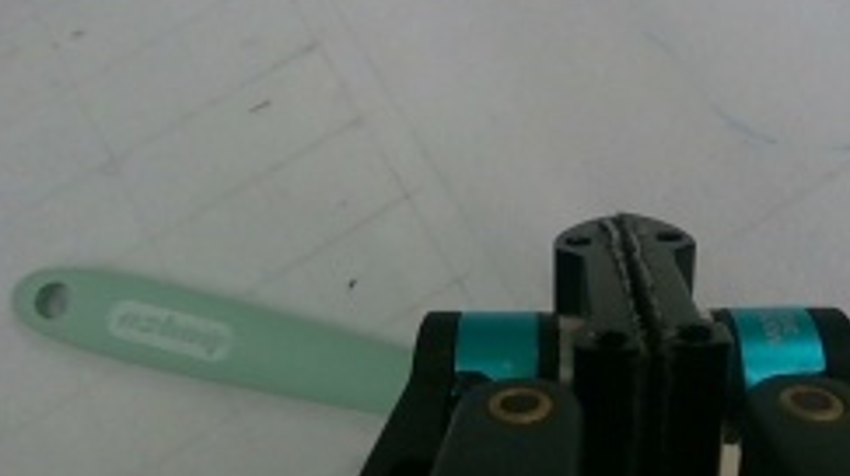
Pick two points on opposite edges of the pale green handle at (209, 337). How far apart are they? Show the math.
Actual size ~ 1.5 cm
Edges: (200, 376), (220, 297)
Size in the image = sqrt((220 - 200)**2 + (376 - 297)**2) = 81 px
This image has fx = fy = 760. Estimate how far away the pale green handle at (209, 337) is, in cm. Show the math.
Distance from the camera = focal length * actual size / size in the image = 760 * 1.5 / 81 = 14.1 cm
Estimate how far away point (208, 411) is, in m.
0.143
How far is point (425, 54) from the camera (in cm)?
15.6
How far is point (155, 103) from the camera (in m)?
0.156
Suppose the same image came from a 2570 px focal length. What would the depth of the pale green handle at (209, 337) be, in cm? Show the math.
Distance from the camera = focal length * actual size / size in the image = 2570 * 1.5 / 81 = 47.6 cm
